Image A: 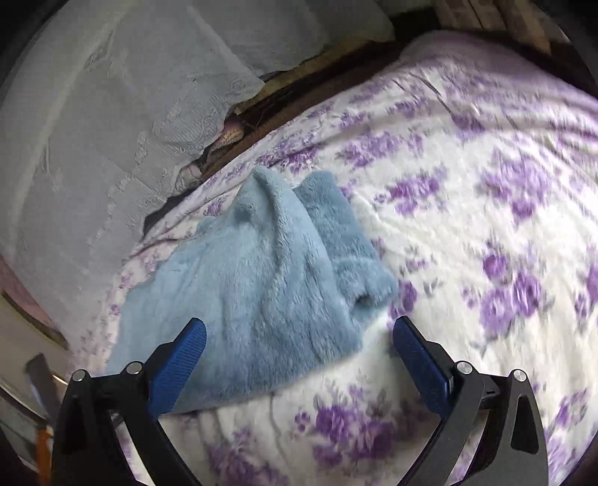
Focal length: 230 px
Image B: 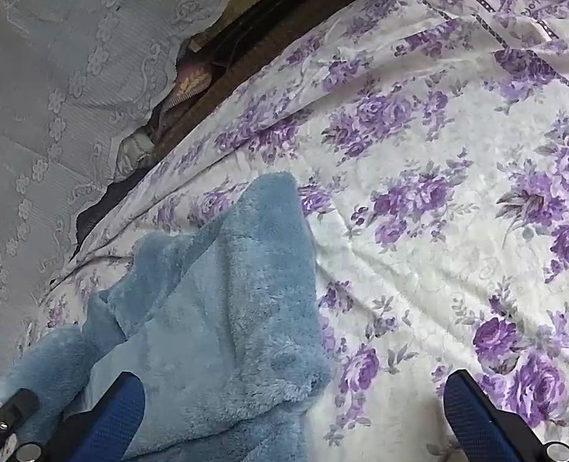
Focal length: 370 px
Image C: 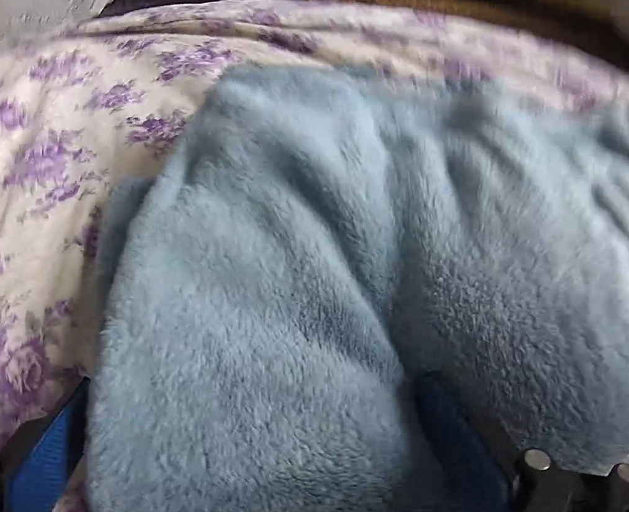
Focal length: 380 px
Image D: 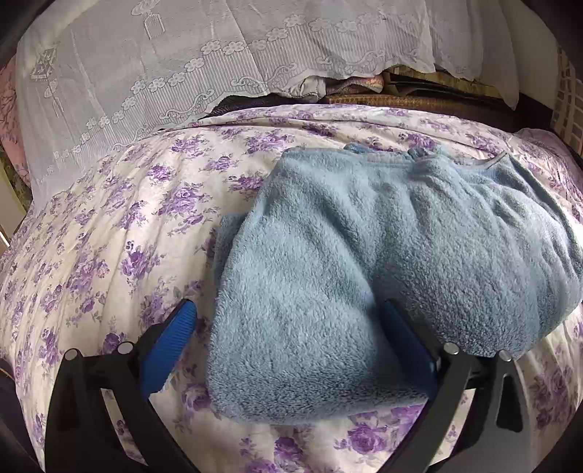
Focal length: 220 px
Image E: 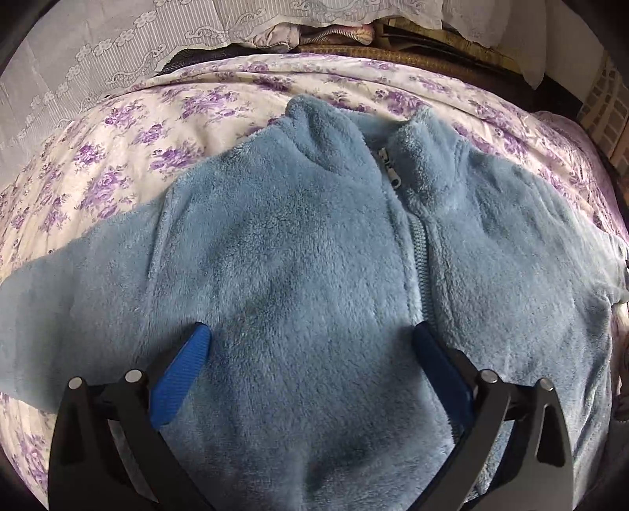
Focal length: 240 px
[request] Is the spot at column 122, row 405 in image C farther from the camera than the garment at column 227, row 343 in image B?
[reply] No
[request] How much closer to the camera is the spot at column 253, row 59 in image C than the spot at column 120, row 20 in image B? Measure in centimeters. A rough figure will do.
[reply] 21 centimetres
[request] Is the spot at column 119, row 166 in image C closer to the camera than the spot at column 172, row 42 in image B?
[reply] Yes
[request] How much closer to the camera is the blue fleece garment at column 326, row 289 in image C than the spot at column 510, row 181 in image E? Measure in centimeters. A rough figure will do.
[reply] 3 centimetres
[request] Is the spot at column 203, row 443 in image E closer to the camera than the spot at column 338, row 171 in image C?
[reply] Yes
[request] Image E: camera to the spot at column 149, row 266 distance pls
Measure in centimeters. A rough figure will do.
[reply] Roughly 11 centimetres
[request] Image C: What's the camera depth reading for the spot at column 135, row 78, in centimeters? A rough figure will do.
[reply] Roughly 28 centimetres
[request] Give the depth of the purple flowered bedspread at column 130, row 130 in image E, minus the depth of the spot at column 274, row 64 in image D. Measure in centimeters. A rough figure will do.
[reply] -21 centimetres
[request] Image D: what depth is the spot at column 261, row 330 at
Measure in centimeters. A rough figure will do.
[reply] Roughly 9 centimetres
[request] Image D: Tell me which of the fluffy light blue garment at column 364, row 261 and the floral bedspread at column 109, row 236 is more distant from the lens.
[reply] The floral bedspread
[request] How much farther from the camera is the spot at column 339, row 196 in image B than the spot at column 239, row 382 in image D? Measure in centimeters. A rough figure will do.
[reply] 14 centimetres
